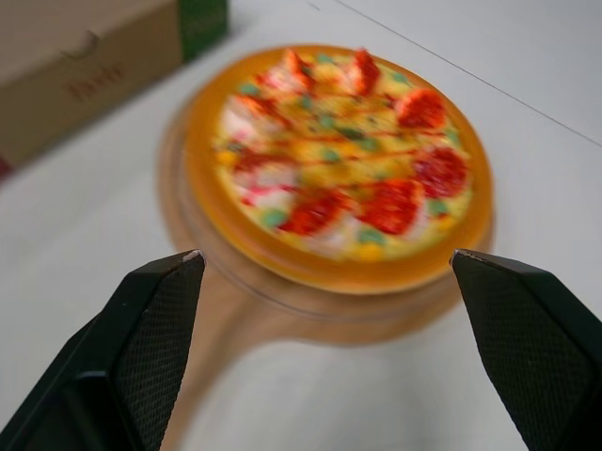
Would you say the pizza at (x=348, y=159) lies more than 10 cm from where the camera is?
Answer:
yes
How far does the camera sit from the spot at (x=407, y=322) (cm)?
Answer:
~17.7 cm
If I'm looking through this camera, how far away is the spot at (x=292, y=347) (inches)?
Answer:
~6.7 in
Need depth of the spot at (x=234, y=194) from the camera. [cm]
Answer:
~17.4 cm
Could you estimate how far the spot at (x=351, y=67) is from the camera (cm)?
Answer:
~22.5 cm
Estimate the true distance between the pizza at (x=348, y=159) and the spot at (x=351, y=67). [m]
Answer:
~0.070 m
